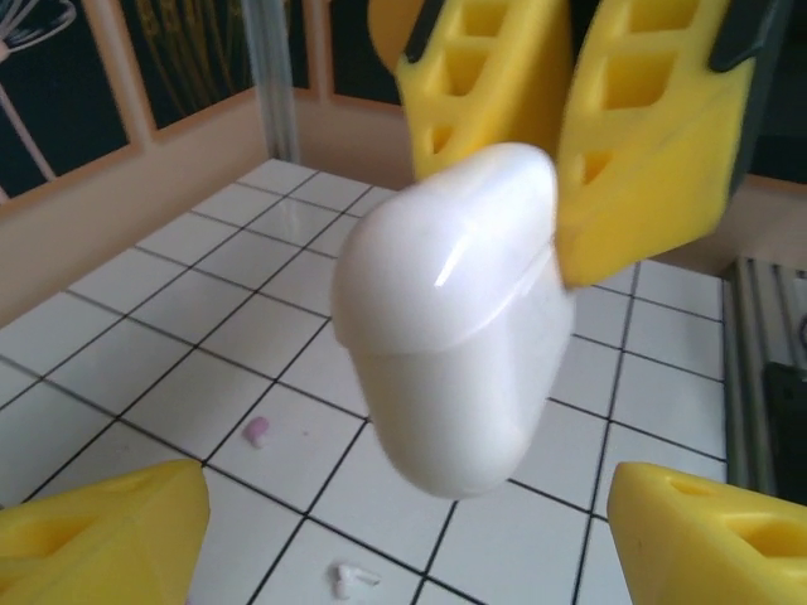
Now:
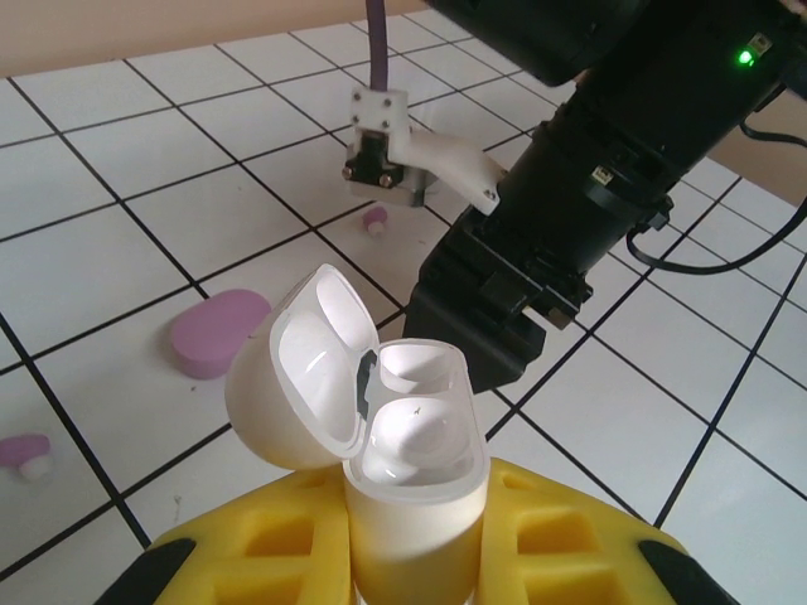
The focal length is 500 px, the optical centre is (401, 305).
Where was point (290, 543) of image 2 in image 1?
out of view
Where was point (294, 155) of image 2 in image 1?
[169, 387]
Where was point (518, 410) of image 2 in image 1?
[428, 575]
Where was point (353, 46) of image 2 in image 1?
[198, 236]
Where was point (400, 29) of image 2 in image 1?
[237, 200]
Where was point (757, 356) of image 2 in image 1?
[613, 421]
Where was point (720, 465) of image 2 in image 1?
[605, 550]
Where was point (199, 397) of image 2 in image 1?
out of view
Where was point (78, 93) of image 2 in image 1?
out of view
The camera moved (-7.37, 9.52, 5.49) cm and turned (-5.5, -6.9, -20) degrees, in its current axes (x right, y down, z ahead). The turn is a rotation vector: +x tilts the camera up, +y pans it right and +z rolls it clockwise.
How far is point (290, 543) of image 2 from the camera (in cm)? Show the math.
Match in image 1: out of view, so can't triangulate
Depth by eye: about 6.9 cm
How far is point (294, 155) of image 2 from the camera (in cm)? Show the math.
Match in image 1: (169, 387)
Lens distortion: small
Corrected for the turn = (169, 387) rotated by (5.5, 6.9, 20) degrees = (233, 267)
Parallax in y = 267 - 155 = 112 px
Pixels from centre = 267 - 305 = -38 px
Depth = (focal length * move down - pixels from centre * move ahead) / parallax = (500 * 9.52 - (-38) * 5.49) / 112 = (4760 - (-208.62)) / 112 = 4968.62 / 112 = 44.4 cm
